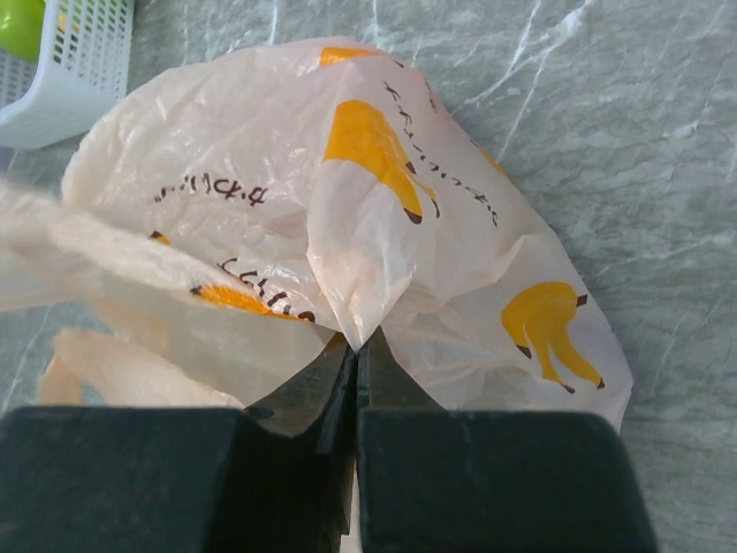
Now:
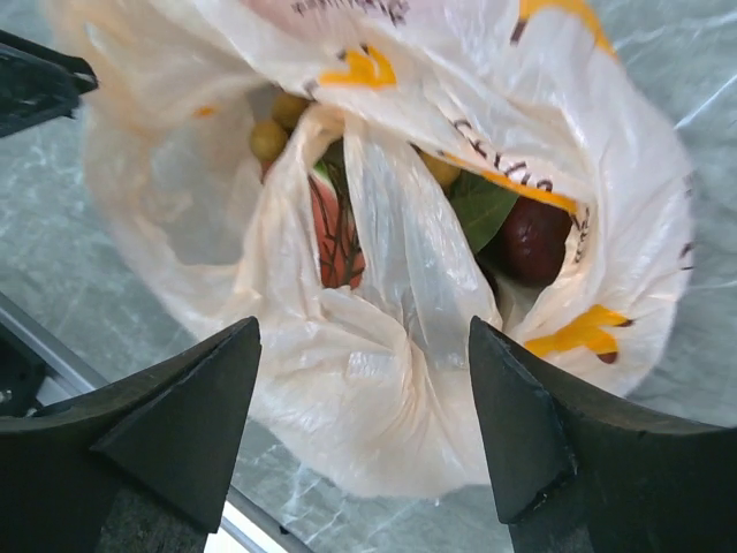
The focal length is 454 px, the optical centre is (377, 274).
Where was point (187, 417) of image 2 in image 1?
on the gripper
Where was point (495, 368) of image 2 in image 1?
on the gripper
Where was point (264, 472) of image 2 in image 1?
out of view
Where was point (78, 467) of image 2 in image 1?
on the gripper
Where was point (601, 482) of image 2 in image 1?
on the gripper
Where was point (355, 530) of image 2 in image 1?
out of view
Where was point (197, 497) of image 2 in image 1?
on the gripper
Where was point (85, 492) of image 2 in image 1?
on the gripper
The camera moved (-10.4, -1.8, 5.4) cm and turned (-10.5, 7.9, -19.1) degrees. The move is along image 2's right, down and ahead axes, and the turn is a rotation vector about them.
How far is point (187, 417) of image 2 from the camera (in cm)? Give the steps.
Match in image 1: it moves with the camera, so can't triangulate
Depth by eye ≈ 9.4 cm
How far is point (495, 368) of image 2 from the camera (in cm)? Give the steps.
Match in image 1: it moves with the camera, so can't triangulate
Depth by eye ≈ 11.3 cm
